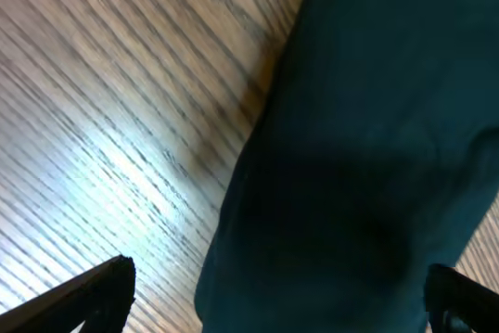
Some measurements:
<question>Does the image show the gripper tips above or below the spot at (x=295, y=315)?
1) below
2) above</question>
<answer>2</answer>
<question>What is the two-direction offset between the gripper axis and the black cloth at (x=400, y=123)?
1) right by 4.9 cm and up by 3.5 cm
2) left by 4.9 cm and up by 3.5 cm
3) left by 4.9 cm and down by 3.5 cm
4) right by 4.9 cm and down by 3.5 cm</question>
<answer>1</answer>
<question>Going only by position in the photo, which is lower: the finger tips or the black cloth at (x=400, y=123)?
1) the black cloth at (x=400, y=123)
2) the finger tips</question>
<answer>2</answer>
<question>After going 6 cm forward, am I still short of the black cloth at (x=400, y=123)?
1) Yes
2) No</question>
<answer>2</answer>
